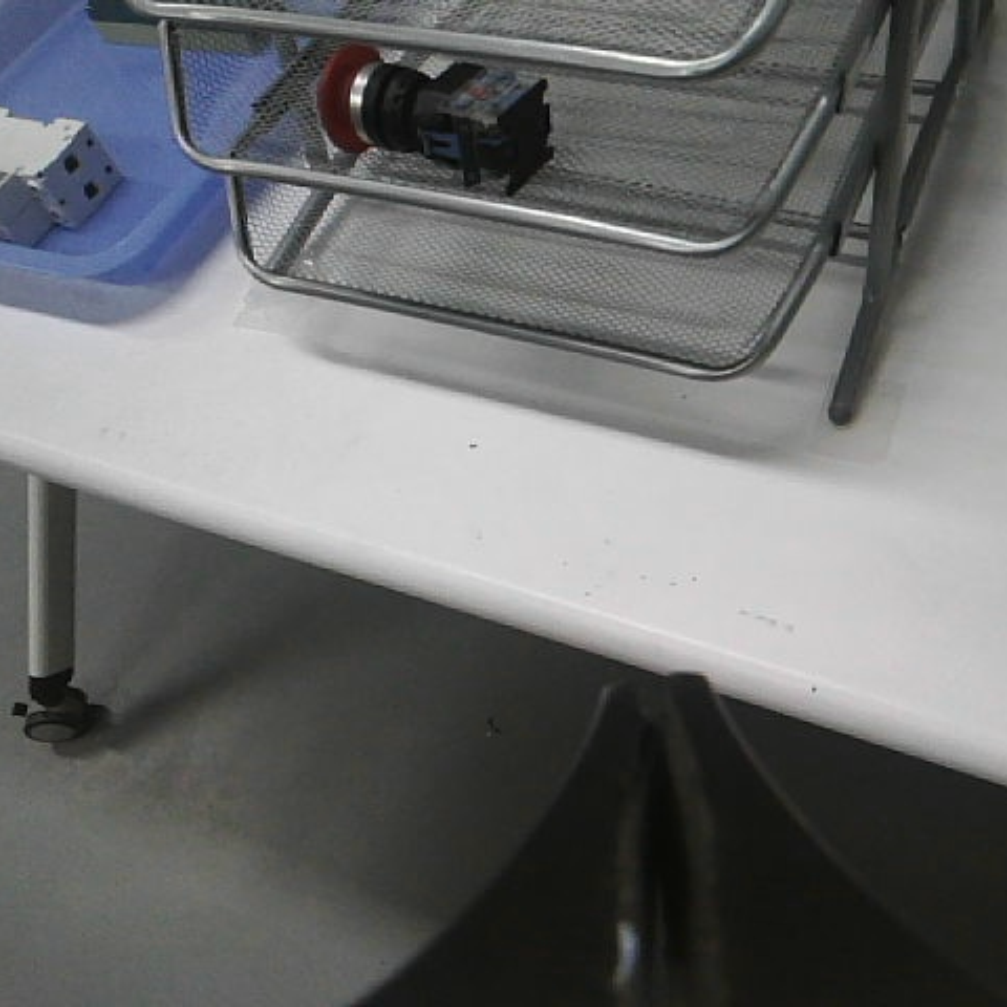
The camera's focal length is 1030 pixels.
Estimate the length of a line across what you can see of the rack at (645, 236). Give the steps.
Actual size ~ 29.2 cm
Opposite edges: (233, 211), (913, 211)
Size in the image = 913 - 233 = 680 px
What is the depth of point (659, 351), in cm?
38.4
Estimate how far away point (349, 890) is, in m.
1.115
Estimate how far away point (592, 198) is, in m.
0.490
